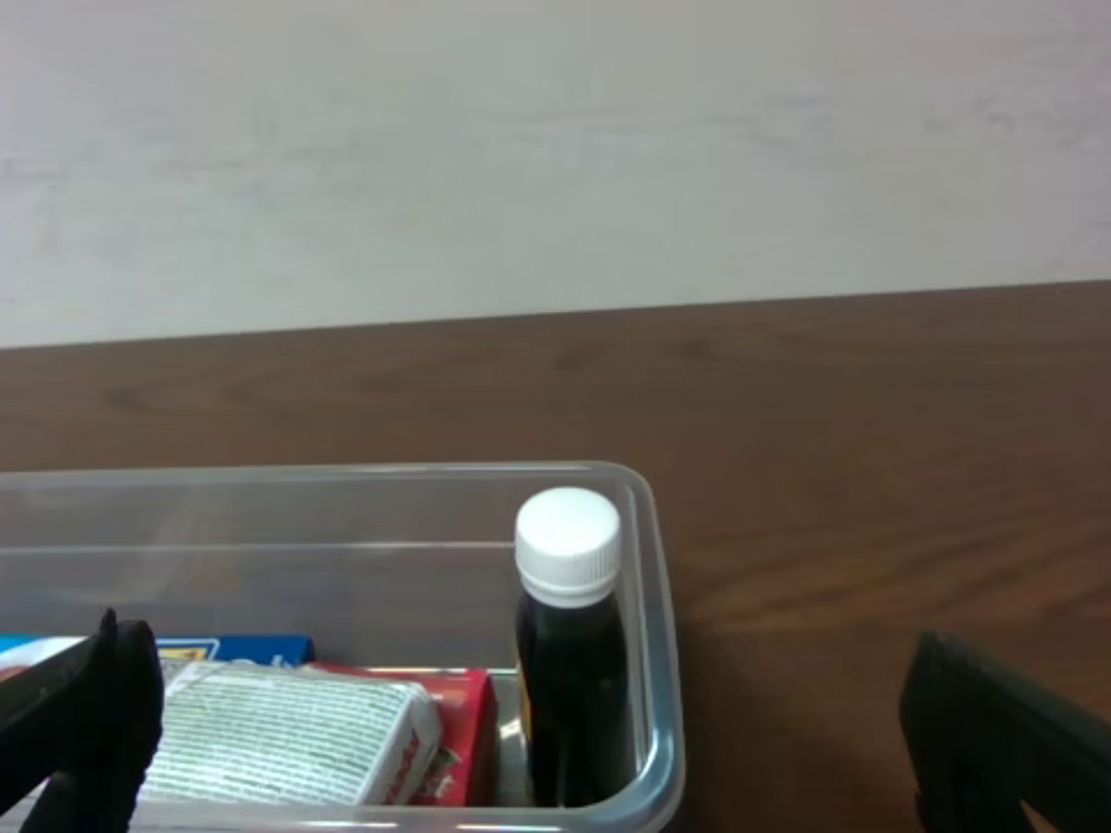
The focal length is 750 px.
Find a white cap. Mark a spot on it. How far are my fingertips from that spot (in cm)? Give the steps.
Where the fingertips would meet: at (528, 689), depth ≈ 9.5 cm
White cap: at (570, 517), depth ≈ 19.9 cm
Forward = object depth - fingertip depth = 19.9 - 9.5 = 10.4 cm
Right of the fingertips ≈ 1.1 cm
Down from the fingertips ≈ -0.7 cm
Distance = sqrt(forward^2 + right^2 + down^2) = sqrt(10.4^2 + 1.1^2 + (-0.7)^2) = 10.5 cm
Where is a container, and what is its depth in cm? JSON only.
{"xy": [343, 554], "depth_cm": 27.9}
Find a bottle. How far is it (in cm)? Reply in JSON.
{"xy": [570, 628], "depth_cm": 19.8}
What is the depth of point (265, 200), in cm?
56.4
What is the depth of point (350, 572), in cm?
28.4
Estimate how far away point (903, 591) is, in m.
0.324
